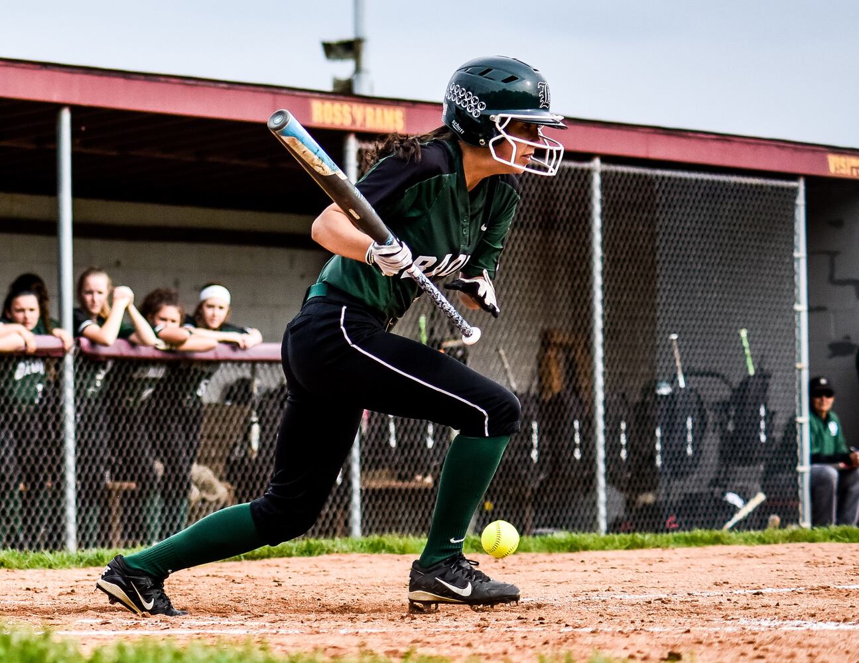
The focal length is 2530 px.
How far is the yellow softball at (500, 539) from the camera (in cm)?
1000.0
